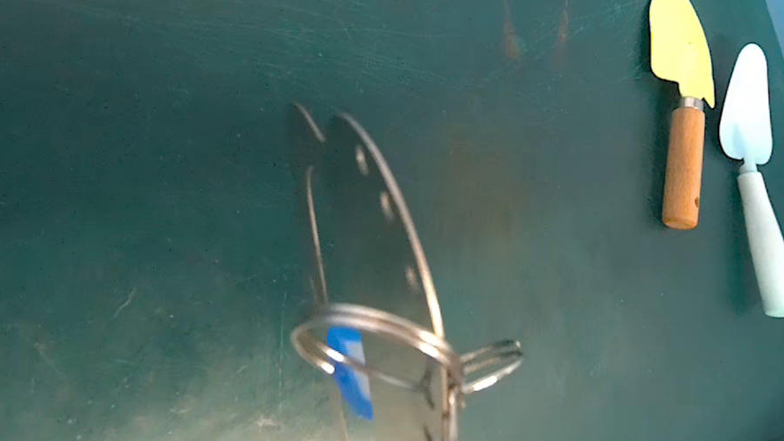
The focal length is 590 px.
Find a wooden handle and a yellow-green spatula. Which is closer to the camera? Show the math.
Wooden handle: pixel (682, 187), depth ≈ 39.7 cm
Yellow-green spatula: pixel (676, 31), depth ≈ 45.0 cm
Depths: 39.7 < 45.0
Closer to the camera: wooden handle
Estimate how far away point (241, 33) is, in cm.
27.1
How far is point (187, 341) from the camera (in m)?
0.236
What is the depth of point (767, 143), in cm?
48.0
